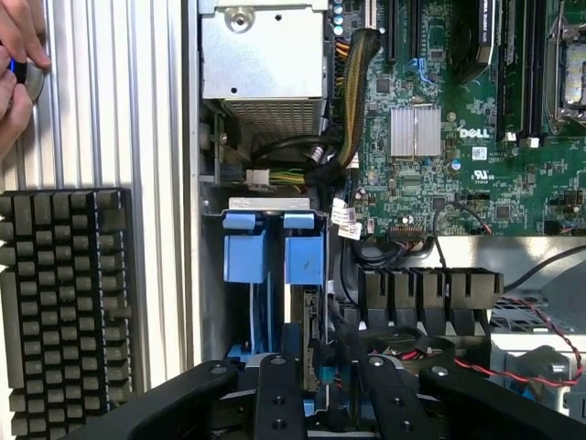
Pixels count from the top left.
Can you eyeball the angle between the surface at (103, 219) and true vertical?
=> 71 degrees
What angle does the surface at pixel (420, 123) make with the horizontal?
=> 10 degrees
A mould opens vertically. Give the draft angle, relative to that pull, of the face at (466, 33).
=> 1 degree
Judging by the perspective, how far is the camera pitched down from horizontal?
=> 85 degrees
